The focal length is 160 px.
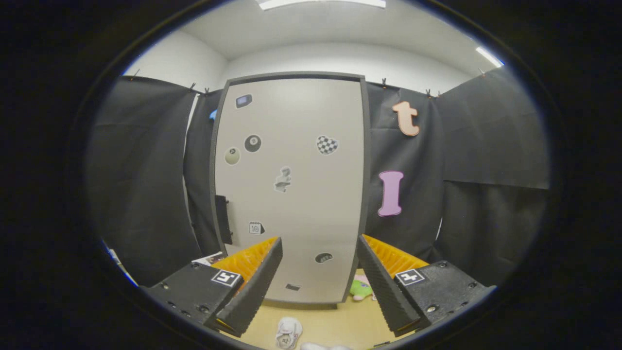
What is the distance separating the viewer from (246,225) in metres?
0.362

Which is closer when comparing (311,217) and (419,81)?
(311,217)

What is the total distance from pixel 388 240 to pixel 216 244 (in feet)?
4.144

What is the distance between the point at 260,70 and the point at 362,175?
1408 mm

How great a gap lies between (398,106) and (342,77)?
0.814m

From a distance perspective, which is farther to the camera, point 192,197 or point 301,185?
point 192,197

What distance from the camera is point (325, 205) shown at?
355 millimetres

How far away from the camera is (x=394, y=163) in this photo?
916 mm

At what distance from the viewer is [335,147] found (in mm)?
344

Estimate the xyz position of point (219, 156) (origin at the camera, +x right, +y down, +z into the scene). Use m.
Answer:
(-0.251, -0.060, 0.350)

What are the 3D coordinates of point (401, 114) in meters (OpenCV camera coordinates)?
(0.603, -0.502, 0.892)

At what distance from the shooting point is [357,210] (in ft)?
1.165

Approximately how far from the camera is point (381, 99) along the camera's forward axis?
933 millimetres

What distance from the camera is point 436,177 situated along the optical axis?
80.3cm

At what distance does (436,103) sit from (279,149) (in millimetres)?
1171

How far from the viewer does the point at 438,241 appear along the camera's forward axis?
0.708 meters

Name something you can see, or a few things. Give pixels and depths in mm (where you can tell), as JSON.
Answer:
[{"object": "white shoe", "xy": [288, 332]}, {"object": "dark handle", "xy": [224, 218], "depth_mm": 352}, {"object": "shoe cabinet", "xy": [291, 190], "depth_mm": 353}, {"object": "floor", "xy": [335, 316]}]
